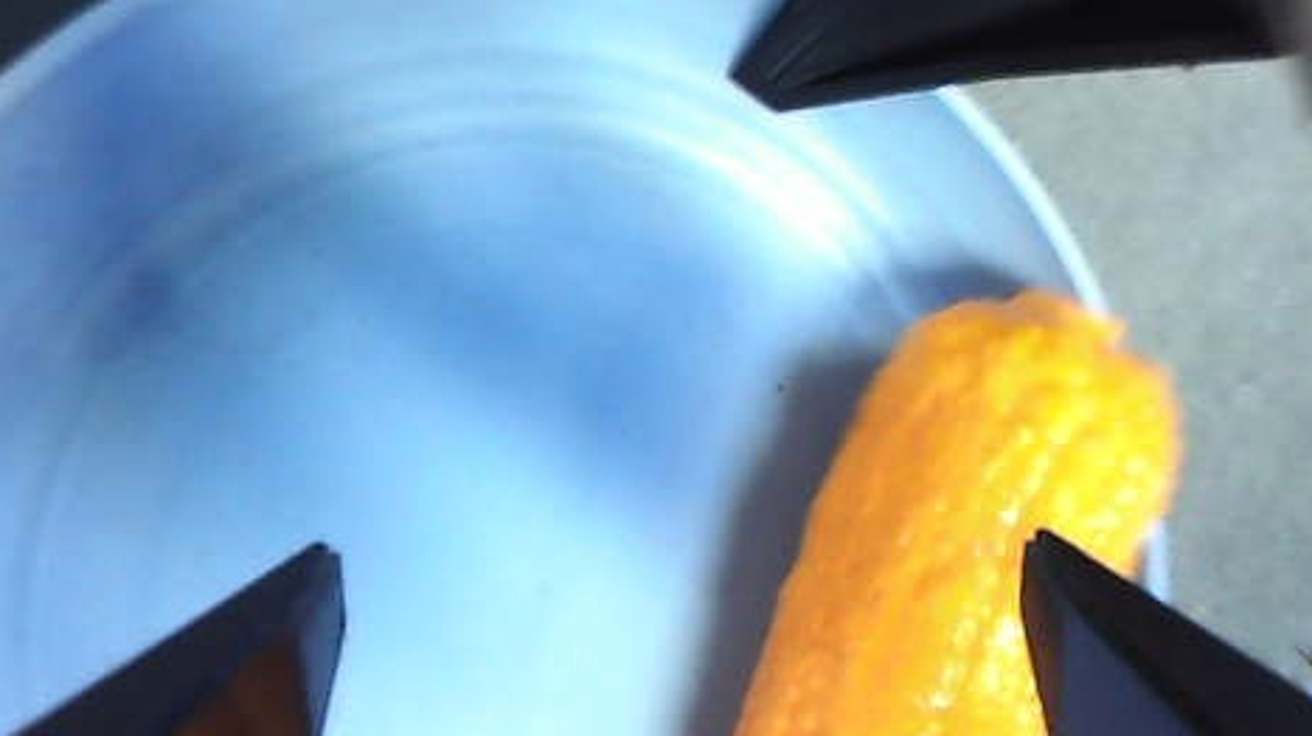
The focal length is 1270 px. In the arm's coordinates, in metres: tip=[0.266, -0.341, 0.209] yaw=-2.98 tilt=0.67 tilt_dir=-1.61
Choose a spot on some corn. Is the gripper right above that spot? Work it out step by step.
Corn: pixel (920, 658)
Going straight down, the gripper lands at: (600, 610)
Gap right in the picture: about 0.048 m
Gap up in the picture: about -0.008 m
Picture right, in the arm's axes = (cos(yaw), sin(yaw)) = (cos(-2.98), sin(-2.98)) = (-0.987, -0.161)
Picture up, in the arm's axes = (-sin(yaw), cos(yaw)) = (0.161, -0.987)
Move = gap right * picture right + gap up * picture up = 0.048 * (-0.987, -0.161) + (-0.008) * (0.161, -0.987) = (-0.049, 0.000) m
New position = tip + move = (0.266, -0.341) + (-0.049, 0.000) = (0.217, -0.341) m
Length of the move = sqrt((-0.049)^2 + 0.000^2) = 0.049 m
Lined up (within 0.02 m)? 0.049 >= 0.02, so no
